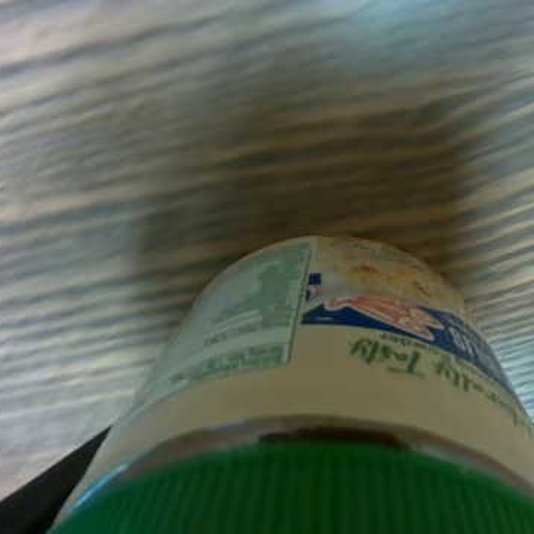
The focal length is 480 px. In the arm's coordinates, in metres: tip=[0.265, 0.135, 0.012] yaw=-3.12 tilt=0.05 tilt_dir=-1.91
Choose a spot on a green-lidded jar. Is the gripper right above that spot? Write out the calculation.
Green-lidded jar: at (327, 417)
Where the gripper would land: (339, 380)
Offset right in the image ≈ -0.002 m
Offset up in the image ≈ 0.033 m (measured in the arm's xy plane; from this camera angle, the point appears below the landing spot)
Image right, in the arm's axes = (cos(yaw), sin(yaw)) = (cos(-3.12), sin(-3.12)) = (-1.000, -0.022)
Image up, in the arm's axes = (-sin(yaw), cos(yaw)) = (0.022, -1.000)
Move = offset right * image right + offset up * image up = -0.002 * (-1.000, -0.022) + 0.033 * (0.022, -1.000) = (0.003, -0.033) m
Goal = tip + move = (0.265, 0.135) + (0.003, -0.033) = (0.268, 0.102) m
Length of the move = sqrt(0.003^2 + (-0.033)^2) = 0.033 m
Lined up (within 0.02 m)? 0.033 >= 0.02, so no
